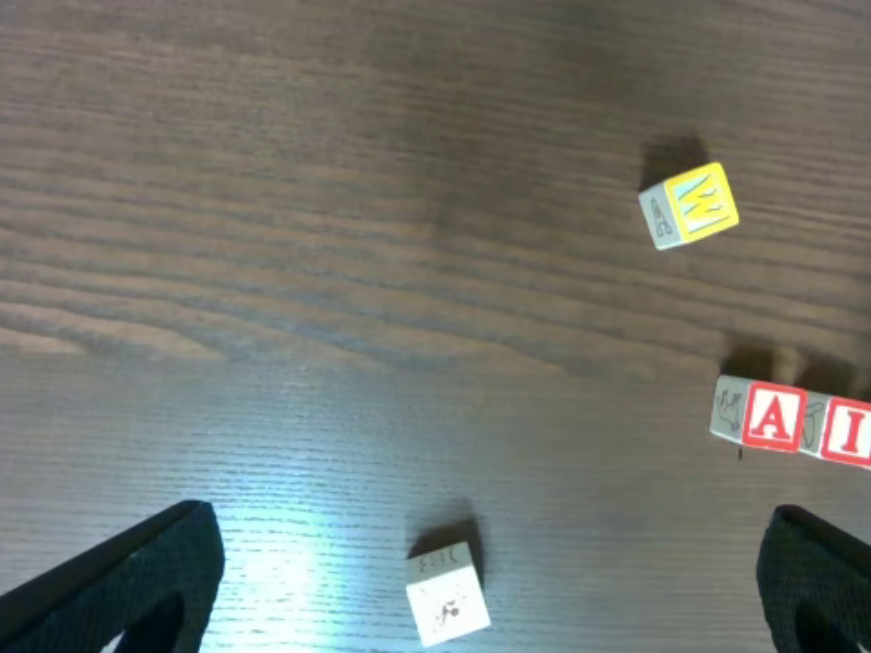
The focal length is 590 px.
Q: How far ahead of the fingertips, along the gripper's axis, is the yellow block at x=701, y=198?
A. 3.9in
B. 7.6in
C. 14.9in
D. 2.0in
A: B
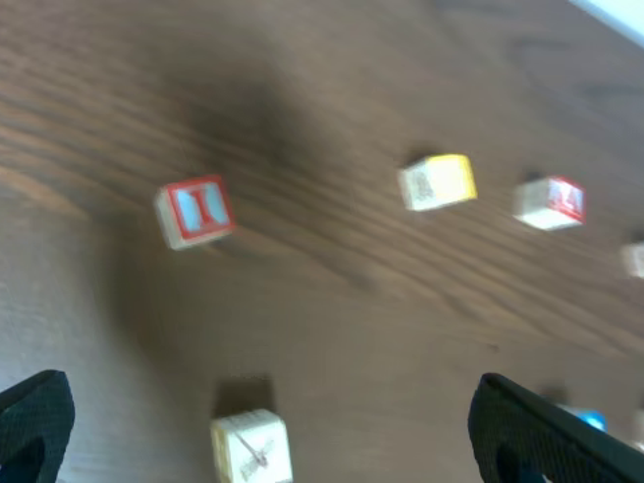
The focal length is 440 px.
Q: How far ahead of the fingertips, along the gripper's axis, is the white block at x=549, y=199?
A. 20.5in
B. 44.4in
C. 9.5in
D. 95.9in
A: C
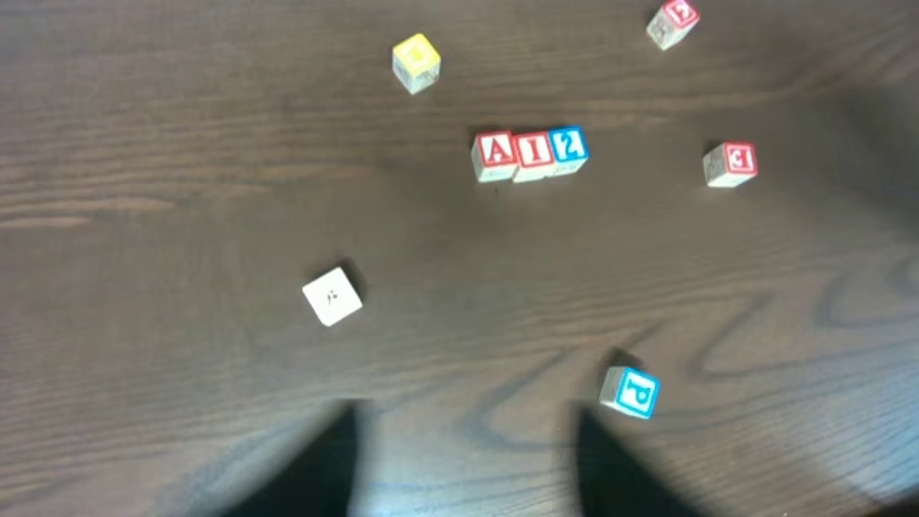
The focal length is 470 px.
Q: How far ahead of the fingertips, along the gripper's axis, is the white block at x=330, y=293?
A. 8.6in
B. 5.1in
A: A
